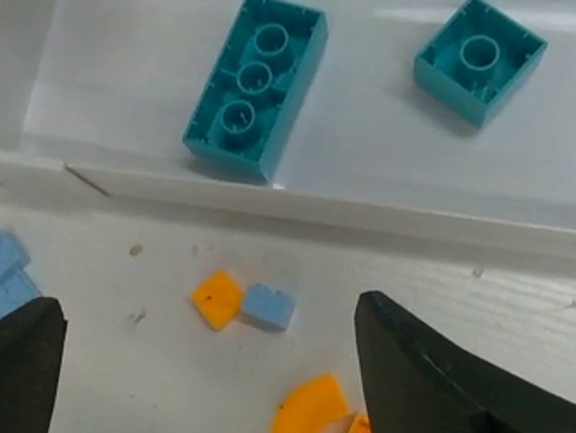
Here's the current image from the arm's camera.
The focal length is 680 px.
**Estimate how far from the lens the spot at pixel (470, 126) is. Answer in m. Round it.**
0.26 metres.

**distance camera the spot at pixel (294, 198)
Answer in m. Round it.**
0.23 metres.

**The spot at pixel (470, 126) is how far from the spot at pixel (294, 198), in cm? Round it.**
8 centimetres.

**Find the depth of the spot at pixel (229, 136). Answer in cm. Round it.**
25 centimetres.

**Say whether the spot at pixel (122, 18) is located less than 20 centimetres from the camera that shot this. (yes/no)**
No.

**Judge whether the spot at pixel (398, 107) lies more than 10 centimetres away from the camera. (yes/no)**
Yes.

